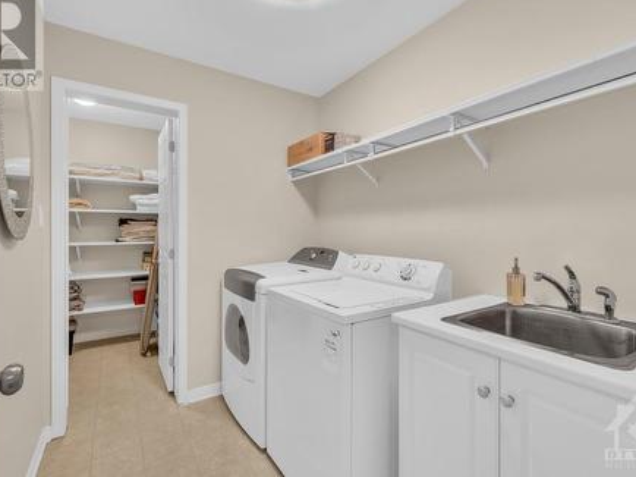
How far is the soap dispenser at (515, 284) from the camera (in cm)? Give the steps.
Edges: (515, 257), (516, 305)
Real size ≈ 20.4 cm
Size in pixels = √((516 - 515)² + (305 - 257)²) = 48 px
Focal length ≈ 330 px
Distance = focal length × real size / size in pixels = 330 × 20.4 / 48 = 140.2 cm
